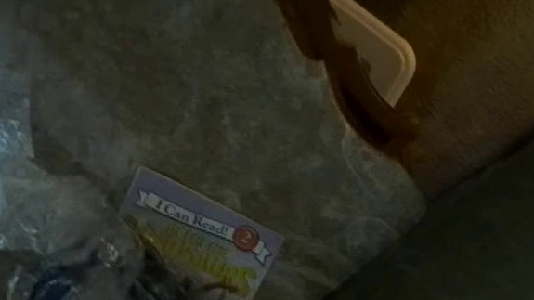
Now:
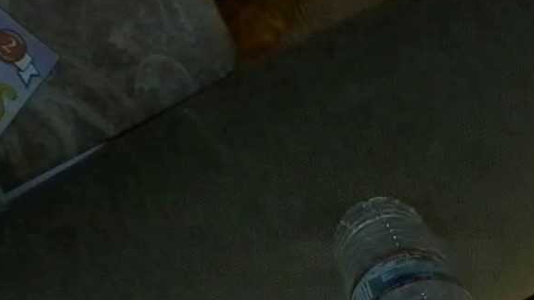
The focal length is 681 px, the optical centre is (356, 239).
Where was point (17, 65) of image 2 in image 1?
[253, 251]
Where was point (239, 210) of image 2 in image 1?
out of view
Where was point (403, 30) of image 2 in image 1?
out of view
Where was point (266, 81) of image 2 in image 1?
[467, 231]
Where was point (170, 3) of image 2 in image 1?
[365, 174]
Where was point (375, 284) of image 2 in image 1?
out of view
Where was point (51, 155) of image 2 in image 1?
out of view
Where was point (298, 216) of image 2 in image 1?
out of view
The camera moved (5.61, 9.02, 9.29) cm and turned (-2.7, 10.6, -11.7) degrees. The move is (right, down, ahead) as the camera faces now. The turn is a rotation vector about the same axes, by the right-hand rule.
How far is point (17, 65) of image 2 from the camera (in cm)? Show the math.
Same point in image 1: (253, 251)
Lens distortion: small
Corrected for the turn = (253, 251) rotated by (2.7, -10.6, 11.7) degrees = (123, 183)
Parallax in y = 183 - 65 = 118 px
Pixels from centre = 183 - 239 = -56 px
Depth = (focal length * move down - pixels from centre * move ahead) / parallax = (681 * 9.02 - (-56) * 9.29) / 118 = (6142.62 - (-520.24)) / 118 = 6662.86 / 118 = 56.5 cm
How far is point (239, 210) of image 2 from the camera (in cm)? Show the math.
Same point in image 1: out of view, so can't triangulate
Depth by eye ~ 48.0 cm
